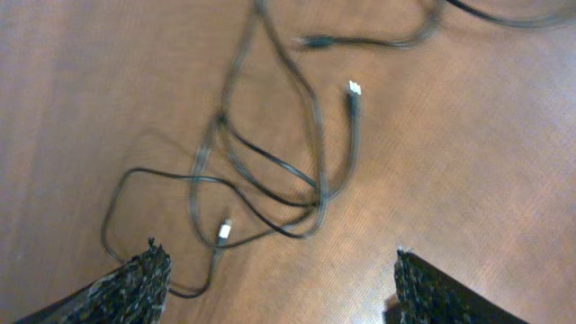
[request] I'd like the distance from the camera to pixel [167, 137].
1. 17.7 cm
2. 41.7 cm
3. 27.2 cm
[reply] 3
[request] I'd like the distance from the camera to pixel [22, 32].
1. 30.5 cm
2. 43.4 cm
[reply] 1
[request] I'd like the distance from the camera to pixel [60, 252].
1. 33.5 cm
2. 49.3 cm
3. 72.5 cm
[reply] 1
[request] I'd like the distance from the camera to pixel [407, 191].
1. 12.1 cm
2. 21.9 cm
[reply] 2
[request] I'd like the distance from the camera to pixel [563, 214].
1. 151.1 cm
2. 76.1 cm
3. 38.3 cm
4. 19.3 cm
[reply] 4
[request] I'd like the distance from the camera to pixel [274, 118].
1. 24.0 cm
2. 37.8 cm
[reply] 1
